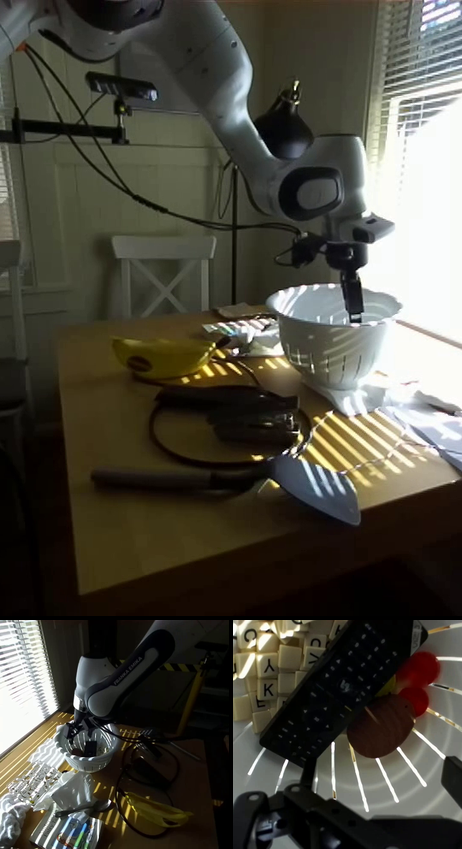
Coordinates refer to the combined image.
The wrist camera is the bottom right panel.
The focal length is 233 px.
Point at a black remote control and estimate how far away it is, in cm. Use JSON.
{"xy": [336, 690], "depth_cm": 19.0}
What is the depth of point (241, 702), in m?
0.19
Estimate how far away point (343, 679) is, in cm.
18.6
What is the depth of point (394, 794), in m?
0.23
